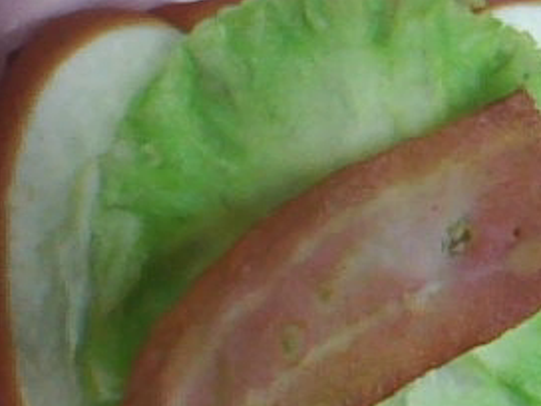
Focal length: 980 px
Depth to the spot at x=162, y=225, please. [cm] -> Around 15.5cm
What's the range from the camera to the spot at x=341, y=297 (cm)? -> Around 13.3cm
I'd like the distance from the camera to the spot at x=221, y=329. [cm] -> Around 12.2cm
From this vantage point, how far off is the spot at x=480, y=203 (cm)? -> Around 15.0cm
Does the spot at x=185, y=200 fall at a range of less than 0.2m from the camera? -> Yes
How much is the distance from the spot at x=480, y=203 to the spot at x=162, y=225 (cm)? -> Around 5.0cm
